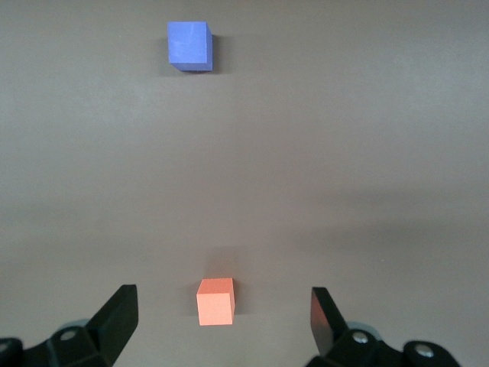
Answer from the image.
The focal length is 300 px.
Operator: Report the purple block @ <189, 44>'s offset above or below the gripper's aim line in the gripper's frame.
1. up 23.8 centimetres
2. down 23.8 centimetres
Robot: 1
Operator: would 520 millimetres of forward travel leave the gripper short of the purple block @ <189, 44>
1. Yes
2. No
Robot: 2
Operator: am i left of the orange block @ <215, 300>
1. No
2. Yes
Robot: 1
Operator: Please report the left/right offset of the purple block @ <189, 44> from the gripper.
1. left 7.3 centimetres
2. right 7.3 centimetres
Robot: 1
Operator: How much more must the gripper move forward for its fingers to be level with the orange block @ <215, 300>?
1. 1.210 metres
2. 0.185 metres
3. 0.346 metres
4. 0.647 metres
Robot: 3
